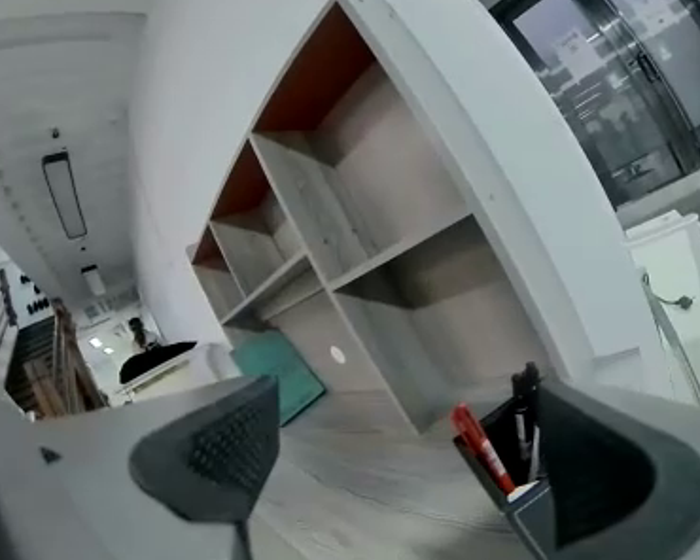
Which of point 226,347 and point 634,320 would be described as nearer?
point 634,320

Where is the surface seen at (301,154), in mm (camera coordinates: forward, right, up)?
(452, -85, 207)

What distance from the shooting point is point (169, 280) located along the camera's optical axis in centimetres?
186.6

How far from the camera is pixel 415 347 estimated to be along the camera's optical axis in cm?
46.4

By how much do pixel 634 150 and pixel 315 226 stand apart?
113.92 inches

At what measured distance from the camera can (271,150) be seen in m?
0.417

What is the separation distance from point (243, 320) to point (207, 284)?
157 millimetres

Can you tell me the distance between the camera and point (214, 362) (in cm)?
170.3

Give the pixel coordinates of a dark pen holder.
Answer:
(528, 502)

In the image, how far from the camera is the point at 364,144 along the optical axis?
423 millimetres

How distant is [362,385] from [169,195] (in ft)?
4.096

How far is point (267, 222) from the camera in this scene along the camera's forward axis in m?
0.712

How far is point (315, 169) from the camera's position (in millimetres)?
460

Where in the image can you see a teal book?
[279,377]

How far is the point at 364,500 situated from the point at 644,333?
16.61 inches

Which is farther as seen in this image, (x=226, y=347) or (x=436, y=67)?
(x=226, y=347)

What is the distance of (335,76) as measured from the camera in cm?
35.8

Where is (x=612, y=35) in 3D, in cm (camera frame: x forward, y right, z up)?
(124.4, 216.2, 206.8)

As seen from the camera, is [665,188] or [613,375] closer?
[613,375]

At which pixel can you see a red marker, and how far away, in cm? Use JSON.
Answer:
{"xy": [475, 445], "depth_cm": 18.3}
